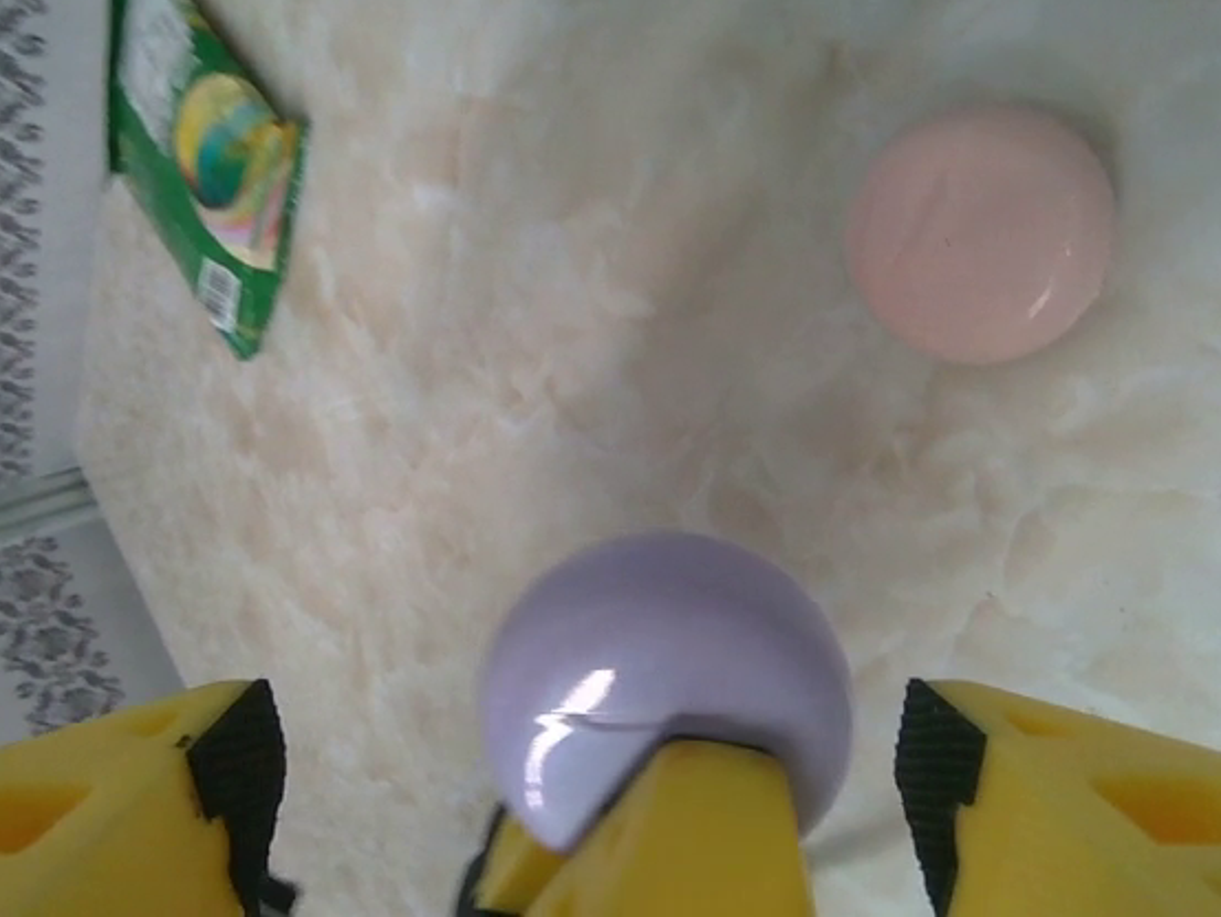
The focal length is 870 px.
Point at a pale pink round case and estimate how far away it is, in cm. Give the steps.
Position in the image: (979, 232)
Opposite edges: (890, 327), (1081, 135)
Apparent size = √((1081 − 890)² + (327 − 135)²) = 271 px
True size ≈ 4.8 cm
Depth = focal length × true size ÷ apparent size = 870 × 4.8 ÷ 271 = 15.4 cm
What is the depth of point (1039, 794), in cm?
6.6
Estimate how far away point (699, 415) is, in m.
0.243
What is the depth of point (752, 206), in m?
0.214
